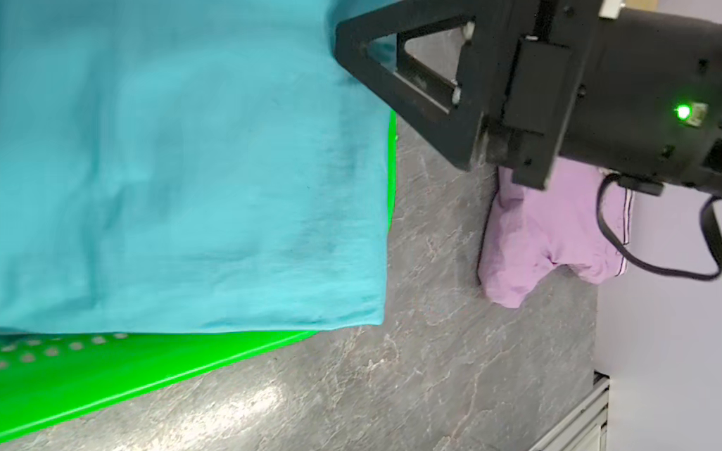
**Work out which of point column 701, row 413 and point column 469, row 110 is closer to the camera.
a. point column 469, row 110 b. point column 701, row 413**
a

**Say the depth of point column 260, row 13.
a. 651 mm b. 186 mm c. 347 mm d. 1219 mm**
b

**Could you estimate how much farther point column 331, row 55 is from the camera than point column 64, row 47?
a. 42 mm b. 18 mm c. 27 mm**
a

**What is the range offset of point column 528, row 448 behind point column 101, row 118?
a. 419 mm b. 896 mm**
a

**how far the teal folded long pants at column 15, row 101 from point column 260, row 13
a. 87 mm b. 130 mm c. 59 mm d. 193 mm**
a

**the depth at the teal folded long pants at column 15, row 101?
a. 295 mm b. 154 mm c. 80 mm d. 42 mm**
b

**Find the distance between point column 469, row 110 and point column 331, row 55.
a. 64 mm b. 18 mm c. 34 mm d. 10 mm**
a

